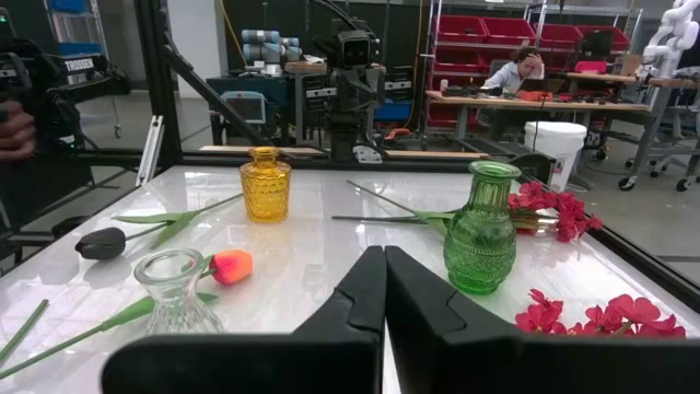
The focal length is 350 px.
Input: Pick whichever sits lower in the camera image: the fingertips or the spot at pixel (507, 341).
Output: the spot at pixel (507, 341)
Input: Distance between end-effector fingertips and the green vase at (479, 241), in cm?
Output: approx. 26.4cm
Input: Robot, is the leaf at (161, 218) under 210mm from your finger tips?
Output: no
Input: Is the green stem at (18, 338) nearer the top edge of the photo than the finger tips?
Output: no
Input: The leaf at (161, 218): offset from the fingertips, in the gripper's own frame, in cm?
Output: 26.2cm to the left, 13.1cm down, 32.6cm forward
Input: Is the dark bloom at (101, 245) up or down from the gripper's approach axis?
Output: down
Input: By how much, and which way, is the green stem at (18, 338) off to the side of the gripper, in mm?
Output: 287mm to the left
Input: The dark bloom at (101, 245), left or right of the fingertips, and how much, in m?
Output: 0.285m to the left
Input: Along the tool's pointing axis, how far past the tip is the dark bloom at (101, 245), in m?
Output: approx. 0.242m
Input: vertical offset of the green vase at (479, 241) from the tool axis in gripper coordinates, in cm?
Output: 10.5cm down
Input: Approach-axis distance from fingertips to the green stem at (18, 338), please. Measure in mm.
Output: approx. 134mm
